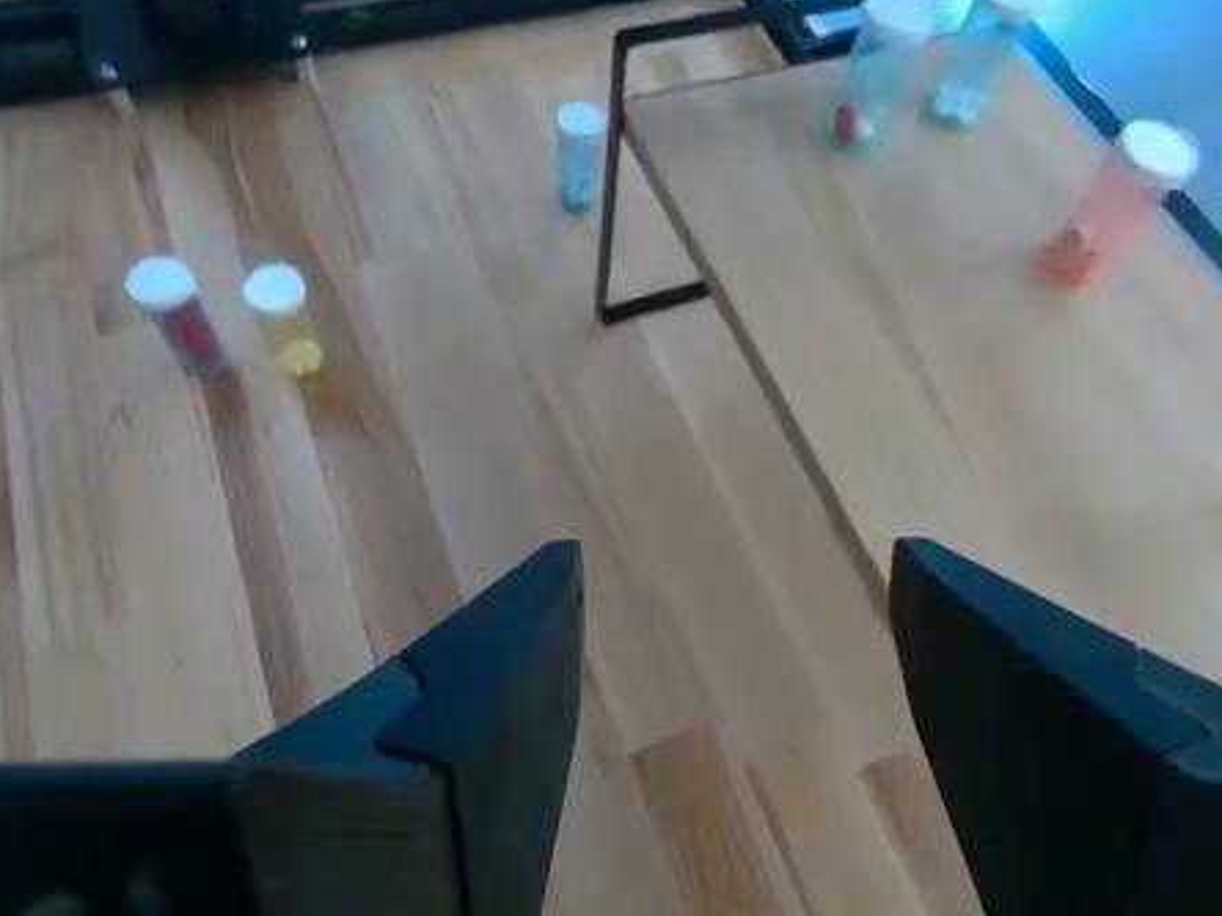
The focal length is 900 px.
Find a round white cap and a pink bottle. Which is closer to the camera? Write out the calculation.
Round white cap: at (898, 17), depth ≈ 33.1 cm
Pink bottle: at (1149, 169), depth ≈ 29.4 cm
Comparison: 29.4 < 33.1
Answer: pink bottle
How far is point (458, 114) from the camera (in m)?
0.558
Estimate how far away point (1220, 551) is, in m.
0.296
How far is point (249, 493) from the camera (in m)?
0.417
